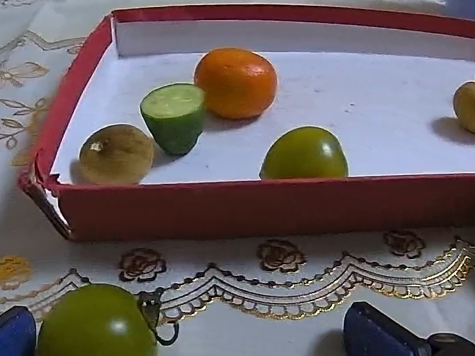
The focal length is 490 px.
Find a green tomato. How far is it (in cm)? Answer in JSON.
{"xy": [96, 344], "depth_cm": 12.5}
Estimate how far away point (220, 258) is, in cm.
18.3
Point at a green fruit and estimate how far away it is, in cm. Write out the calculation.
Pixel: (309, 151)
Edges: (267, 153), (342, 151)
Apparent size = sqrt((342 - 267)**2 + (153 - 151)**2) = 75 px
Real size ~ 3.1 cm
Distance = focal length * real size / apparent size = 490 * 3.1 / 75 = 20.3 cm
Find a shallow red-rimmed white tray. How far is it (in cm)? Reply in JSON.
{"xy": [376, 78], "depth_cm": 29.8}
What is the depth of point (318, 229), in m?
0.19
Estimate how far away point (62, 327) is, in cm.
12.7
